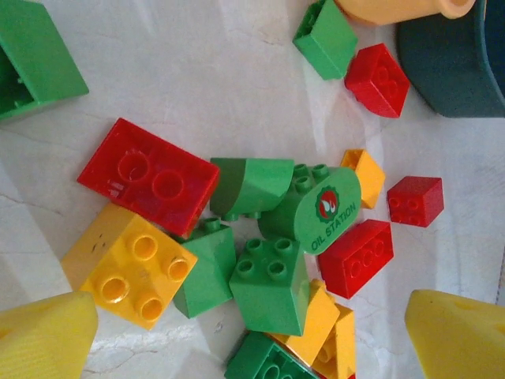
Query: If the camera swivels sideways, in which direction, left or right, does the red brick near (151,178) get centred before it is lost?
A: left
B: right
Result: A
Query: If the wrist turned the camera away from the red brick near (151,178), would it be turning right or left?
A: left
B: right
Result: B
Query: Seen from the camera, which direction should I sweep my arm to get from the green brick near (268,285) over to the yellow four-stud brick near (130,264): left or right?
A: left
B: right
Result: A
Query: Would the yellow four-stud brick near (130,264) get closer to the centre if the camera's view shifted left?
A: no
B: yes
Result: B
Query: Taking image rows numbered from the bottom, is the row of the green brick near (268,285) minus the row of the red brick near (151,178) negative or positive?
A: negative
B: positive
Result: A
